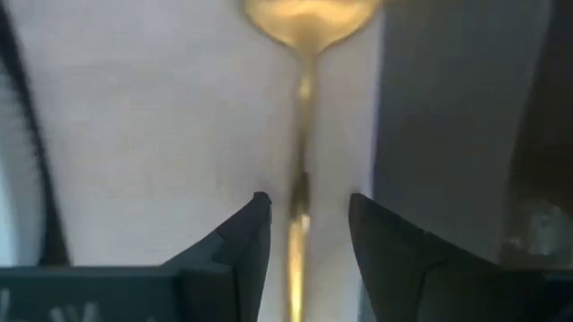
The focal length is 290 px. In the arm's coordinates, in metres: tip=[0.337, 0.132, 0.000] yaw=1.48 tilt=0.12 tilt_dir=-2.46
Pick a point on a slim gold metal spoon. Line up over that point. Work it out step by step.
Slim gold metal spoon: at (303, 134)
Where the gripper would land: (314, 209)
Gap right in the image ~ -0.005 m
Gap up in the image ~ 0.029 m
Image right, in the arm's axes = (cos(yaw), sin(yaw)) = (cos(1.48), sin(1.48)) = (0.091, 0.996)
Image up, in the arm's axes = (-sin(yaw), cos(yaw)) = (-0.996, 0.091)
Move = gap right * image right + gap up * image up = -0.005 * (0.091, 0.996) + 0.029 * (-0.996, 0.091) = (-0.029, -0.002) m
Target = tip + move = (0.337, 0.132) + (-0.029, -0.002) = (0.308, 0.130) m
Distance to move = sqrt((-0.029)**2 + (-0.002)**2) = 0.029 m
Lined up before the move (within 0.02 m)? 0.029 >= 0.02, so no
